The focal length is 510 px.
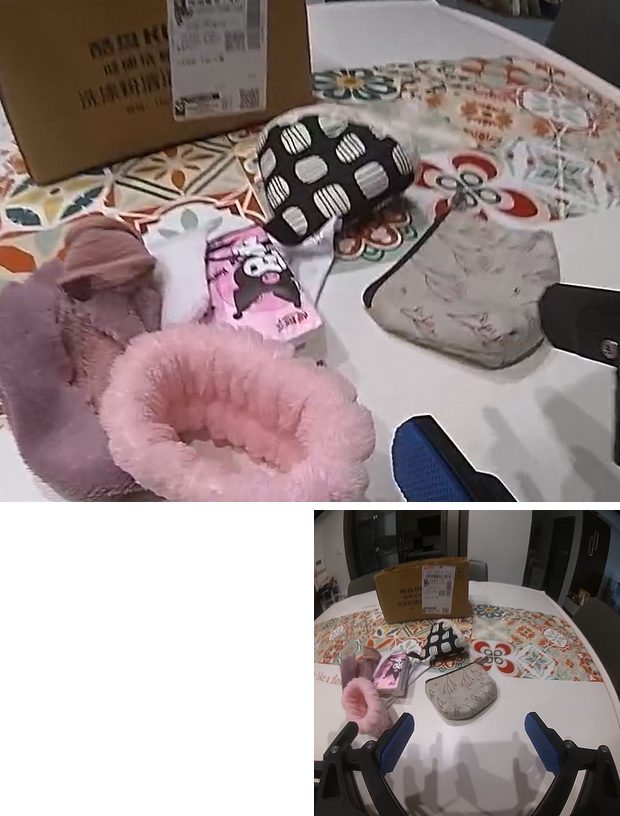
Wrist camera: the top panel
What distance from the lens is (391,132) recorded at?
269mm

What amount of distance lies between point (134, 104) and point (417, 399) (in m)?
0.265

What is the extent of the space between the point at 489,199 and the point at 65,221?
27.3 cm

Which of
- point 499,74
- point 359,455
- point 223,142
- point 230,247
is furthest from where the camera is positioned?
point 499,74

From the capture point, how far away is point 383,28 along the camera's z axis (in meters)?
0.622

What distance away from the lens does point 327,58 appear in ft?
1.716

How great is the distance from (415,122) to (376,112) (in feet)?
0.114

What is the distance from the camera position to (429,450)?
3.99 inches

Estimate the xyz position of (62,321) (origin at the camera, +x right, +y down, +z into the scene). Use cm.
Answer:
(-9.7, 2.8, 18.3)

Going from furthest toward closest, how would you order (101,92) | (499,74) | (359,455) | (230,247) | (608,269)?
(499,74)
(101,92)
(608,269)
(230,247)
(359,455)

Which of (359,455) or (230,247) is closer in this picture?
(359,455)

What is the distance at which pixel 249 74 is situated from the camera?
0.357 m

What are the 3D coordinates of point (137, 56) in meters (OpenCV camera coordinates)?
(-0.110, -0.133, 0.310)

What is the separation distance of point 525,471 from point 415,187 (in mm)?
193

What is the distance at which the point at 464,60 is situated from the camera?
1.736ft

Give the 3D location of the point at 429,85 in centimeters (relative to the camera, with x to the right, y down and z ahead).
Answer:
(11.9, -15.6, 46.1)

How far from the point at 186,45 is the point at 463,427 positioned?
0.287m

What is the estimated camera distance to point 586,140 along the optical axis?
1.269ft

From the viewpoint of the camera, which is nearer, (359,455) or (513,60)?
(359,455)

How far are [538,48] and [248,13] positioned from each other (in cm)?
43.0

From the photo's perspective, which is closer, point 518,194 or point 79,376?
point 79,376

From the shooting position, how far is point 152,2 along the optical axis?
293 mm

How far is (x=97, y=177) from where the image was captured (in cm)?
34.1
